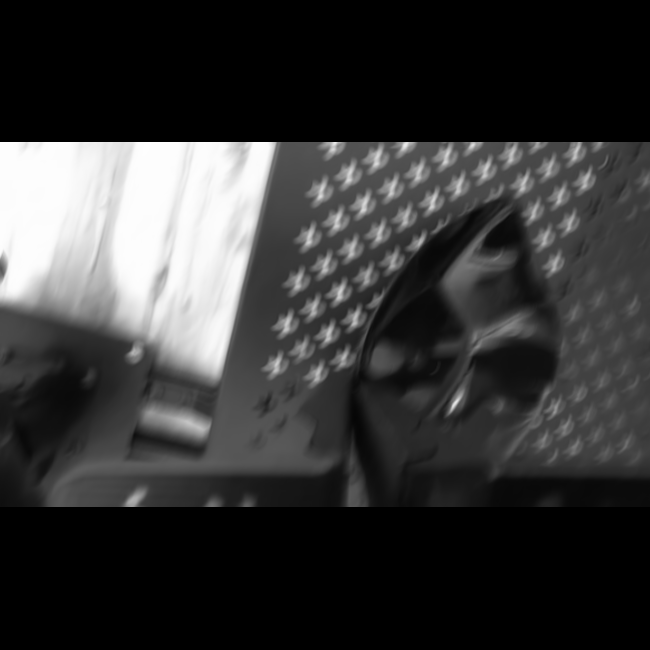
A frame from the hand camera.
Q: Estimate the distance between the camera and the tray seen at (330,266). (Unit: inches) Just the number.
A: 5.2
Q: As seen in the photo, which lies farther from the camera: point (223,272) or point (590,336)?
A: point (223,272)
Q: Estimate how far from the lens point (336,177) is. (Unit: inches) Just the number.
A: 5.0
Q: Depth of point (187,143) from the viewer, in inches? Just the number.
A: 10.0
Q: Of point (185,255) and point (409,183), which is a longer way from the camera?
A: point (185,255)
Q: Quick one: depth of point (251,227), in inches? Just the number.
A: 10.7
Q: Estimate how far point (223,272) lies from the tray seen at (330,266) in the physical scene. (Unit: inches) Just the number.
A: 6.5
